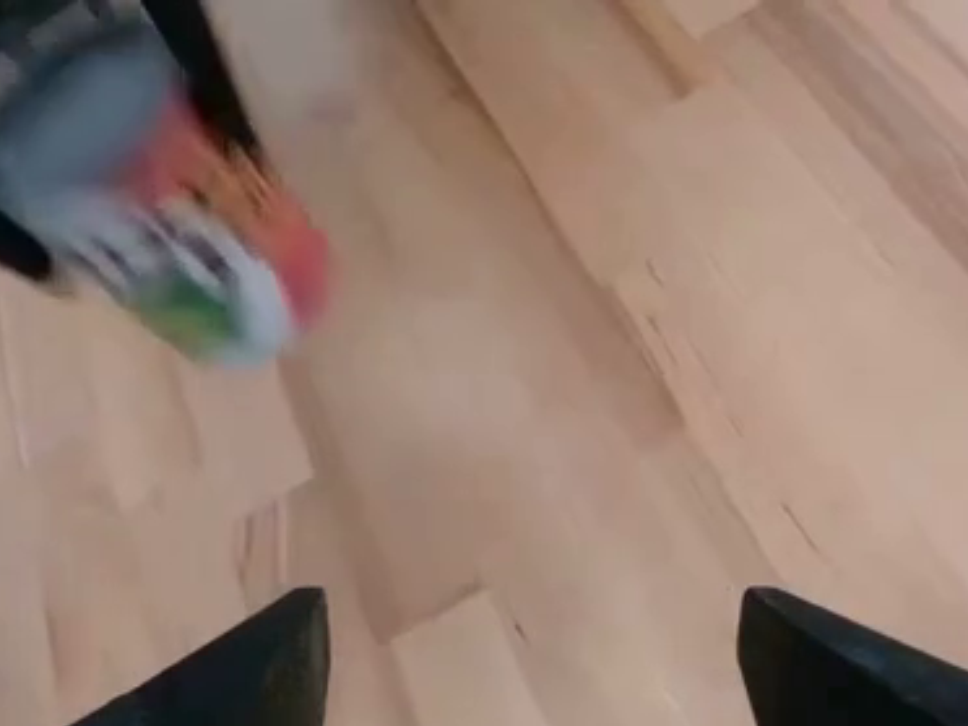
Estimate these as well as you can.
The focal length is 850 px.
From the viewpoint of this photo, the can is 20.9 cm away.
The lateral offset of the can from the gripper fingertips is 8.6 cm left.
